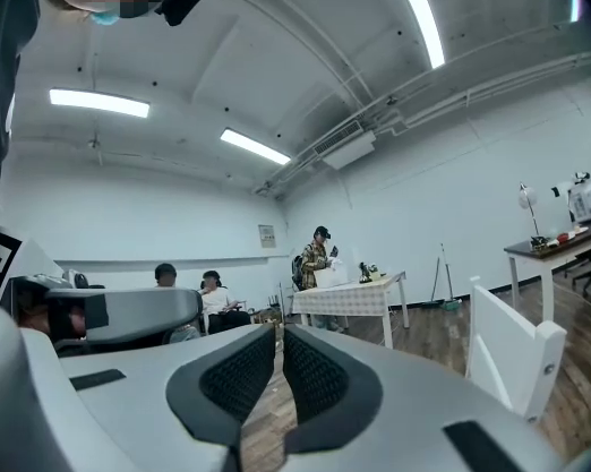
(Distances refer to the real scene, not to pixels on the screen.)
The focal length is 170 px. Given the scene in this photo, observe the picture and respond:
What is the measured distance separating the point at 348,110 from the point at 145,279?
438.9 cm

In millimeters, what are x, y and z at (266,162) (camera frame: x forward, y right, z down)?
(3451, -604, -1584)

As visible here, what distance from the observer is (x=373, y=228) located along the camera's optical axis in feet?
10.050

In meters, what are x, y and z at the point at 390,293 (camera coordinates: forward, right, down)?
(2.788, 1.701, 1.024)

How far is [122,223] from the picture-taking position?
1.850m

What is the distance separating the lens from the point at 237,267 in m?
3.202

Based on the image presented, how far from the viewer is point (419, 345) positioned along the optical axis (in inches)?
52.95

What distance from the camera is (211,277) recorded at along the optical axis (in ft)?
7.549

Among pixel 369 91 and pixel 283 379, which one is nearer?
pixel 283 379

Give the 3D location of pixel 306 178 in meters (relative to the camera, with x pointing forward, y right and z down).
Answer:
(4.137, 0.279, -1.441)

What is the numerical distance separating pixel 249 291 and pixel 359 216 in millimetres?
2637

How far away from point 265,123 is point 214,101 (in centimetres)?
91.8

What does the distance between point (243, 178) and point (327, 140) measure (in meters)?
1.786

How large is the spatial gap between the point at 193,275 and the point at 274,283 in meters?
1.795

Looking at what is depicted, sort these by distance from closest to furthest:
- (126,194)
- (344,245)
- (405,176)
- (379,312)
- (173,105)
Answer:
(379,312) → (173,105) → (126,194) → (405,176) → (344,245)

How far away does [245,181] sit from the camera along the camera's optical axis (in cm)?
352.6

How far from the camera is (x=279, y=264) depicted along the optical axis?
4011 millimetres

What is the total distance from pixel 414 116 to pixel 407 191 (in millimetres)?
1241

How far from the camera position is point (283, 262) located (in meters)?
4.122

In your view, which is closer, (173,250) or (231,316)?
(231,316)

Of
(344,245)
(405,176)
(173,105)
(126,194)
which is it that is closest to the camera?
(173,105)

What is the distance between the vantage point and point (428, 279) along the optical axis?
2.378 meters

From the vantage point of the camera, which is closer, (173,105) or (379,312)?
(379,312)
